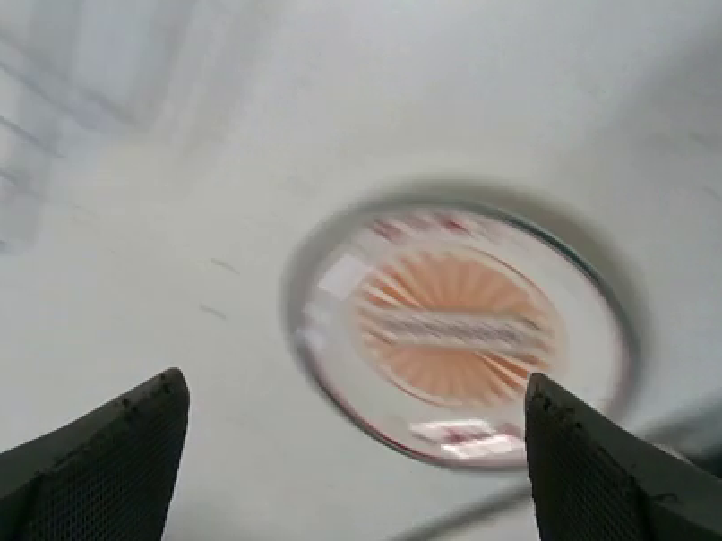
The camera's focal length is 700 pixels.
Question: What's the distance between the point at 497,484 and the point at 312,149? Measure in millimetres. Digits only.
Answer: 268

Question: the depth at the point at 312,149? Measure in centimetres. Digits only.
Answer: 37.6

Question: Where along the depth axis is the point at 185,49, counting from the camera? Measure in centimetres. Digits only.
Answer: 36.9

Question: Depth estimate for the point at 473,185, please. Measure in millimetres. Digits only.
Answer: 355

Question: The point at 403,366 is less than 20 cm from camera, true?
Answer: Nope

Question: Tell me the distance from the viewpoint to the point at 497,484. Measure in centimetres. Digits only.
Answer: 48.3

